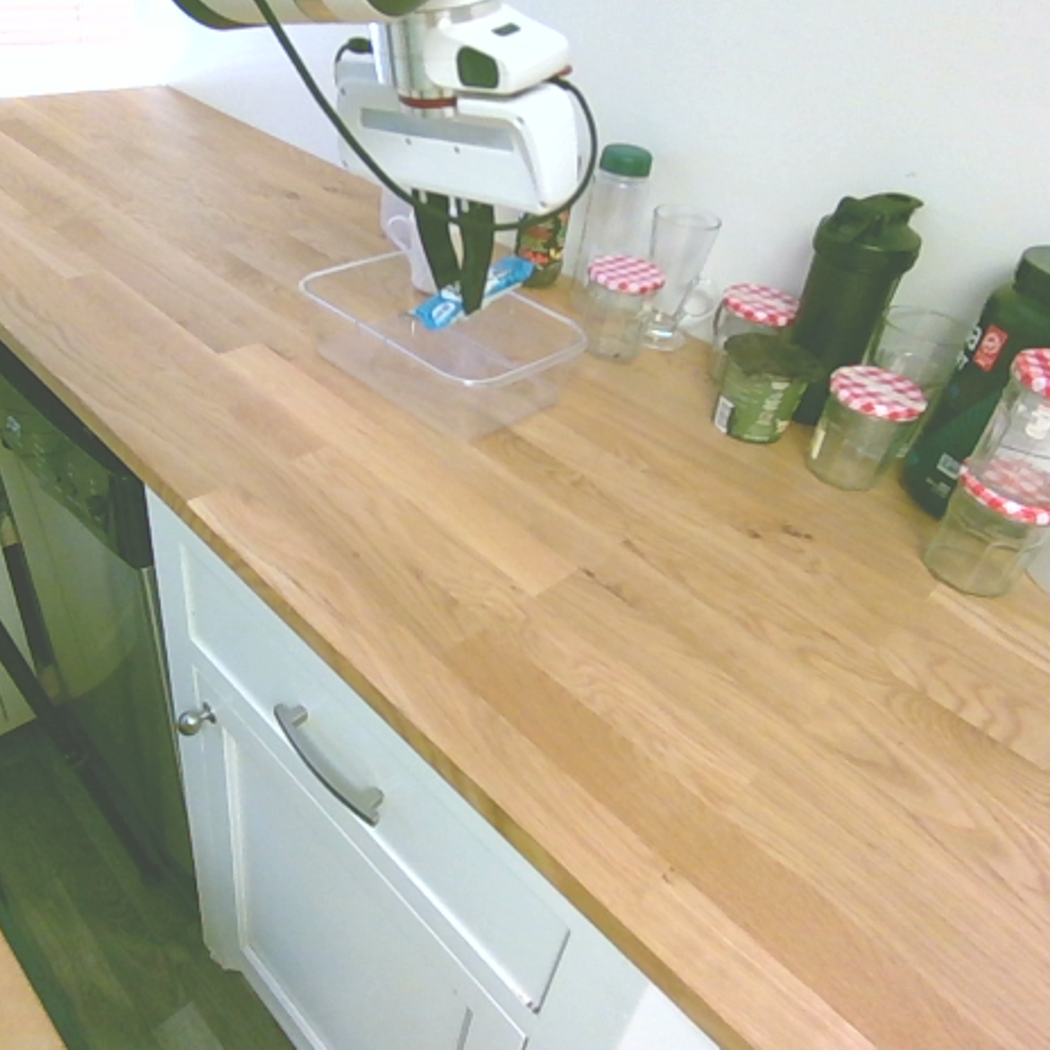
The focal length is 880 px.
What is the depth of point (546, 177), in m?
0.569
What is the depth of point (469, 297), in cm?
68.6
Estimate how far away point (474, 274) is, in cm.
67.1
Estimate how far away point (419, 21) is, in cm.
54.3
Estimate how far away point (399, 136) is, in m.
0.635
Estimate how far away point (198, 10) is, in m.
0.523
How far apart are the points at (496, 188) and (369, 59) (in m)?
0.140
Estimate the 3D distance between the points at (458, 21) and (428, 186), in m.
0.122
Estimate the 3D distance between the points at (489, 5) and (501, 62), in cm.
4.6
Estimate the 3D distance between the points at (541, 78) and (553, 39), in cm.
3.4
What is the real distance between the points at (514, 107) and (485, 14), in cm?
6.0
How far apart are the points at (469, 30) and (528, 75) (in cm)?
5.0
